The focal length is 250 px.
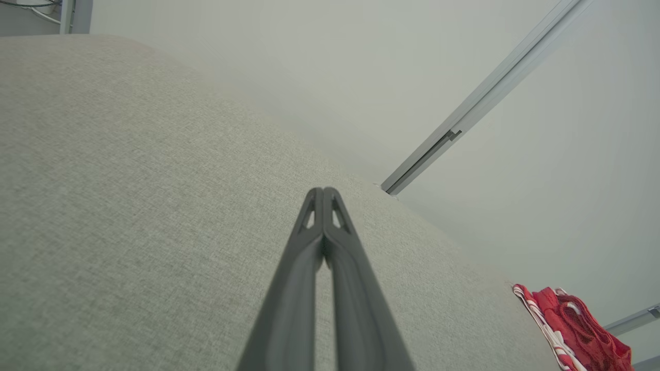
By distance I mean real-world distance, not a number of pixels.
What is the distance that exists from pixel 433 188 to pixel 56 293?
2.597 feet

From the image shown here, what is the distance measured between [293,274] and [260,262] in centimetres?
15.8

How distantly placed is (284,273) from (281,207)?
206 mm

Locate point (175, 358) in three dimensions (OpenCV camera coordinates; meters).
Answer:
(-0.087, 0.104, 0.139)

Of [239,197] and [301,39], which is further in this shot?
[301,39]

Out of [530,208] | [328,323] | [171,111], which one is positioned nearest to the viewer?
[328,323]

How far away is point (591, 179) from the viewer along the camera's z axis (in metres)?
0.672

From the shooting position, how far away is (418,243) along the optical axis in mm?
380

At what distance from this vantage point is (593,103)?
1.920 feet

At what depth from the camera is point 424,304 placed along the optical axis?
0.920ft

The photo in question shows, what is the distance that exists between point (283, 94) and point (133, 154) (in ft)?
1.730

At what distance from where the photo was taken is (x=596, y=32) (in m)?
0.520

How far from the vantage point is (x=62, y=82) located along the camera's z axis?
230 millimetres

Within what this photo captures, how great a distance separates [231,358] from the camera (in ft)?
0.504

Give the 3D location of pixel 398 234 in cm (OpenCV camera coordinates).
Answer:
(9.9, 8.3, 36.1)

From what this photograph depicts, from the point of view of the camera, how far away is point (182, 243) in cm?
18.4

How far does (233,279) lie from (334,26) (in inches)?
23.86

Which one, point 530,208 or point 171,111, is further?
point 530,208

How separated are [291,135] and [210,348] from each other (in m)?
0.326

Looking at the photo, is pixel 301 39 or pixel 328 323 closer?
pixel 328 323

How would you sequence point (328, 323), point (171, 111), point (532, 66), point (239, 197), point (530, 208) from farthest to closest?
point (530, 208) → point (532, 66) → point (171, 111) → point (239, 197) → point (328, 323)

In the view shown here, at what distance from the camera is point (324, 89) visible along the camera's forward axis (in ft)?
2.209

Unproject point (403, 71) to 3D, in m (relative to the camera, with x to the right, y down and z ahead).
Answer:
(0.184, -0.260, 0.622)
